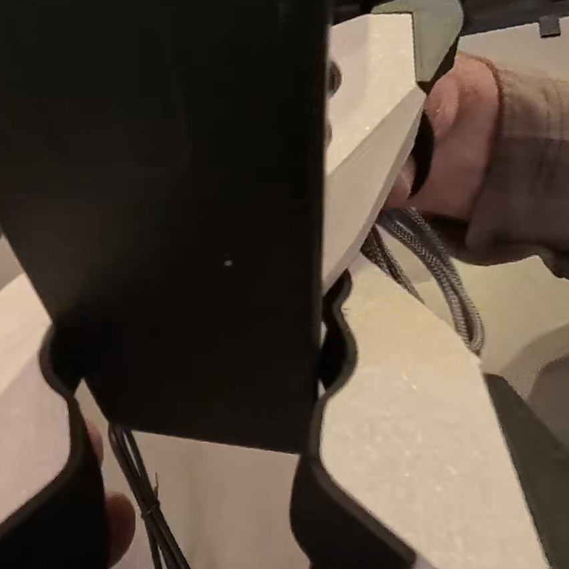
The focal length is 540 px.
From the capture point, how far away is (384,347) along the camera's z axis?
9.8 centimetres

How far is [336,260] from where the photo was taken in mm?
112

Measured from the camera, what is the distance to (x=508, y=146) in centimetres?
27.5

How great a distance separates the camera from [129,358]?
0.095 metres

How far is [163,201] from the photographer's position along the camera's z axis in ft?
0.229

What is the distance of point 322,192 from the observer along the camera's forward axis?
0.230 ft

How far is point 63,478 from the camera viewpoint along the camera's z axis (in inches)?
2.60

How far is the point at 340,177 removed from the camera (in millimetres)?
119
